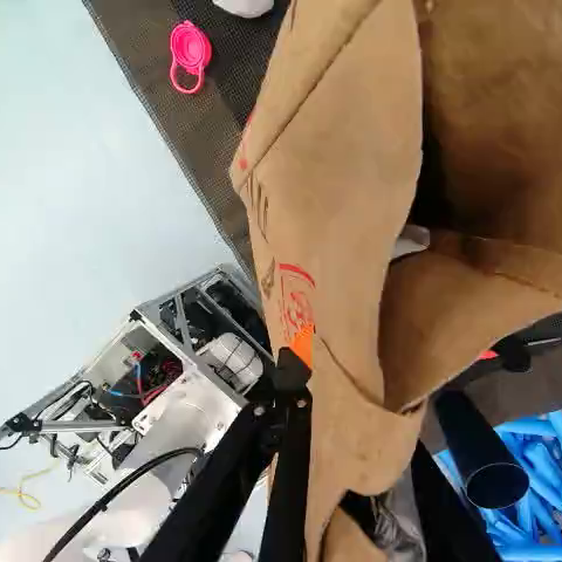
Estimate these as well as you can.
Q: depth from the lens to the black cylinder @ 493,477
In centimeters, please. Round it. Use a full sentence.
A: The estimated depth of the black cylinder @ 493,477 from the camera is 42 cm.
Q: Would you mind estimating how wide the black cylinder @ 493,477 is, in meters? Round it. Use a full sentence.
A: The black cylinder @ 493,477 is roughly 0.08 m across.
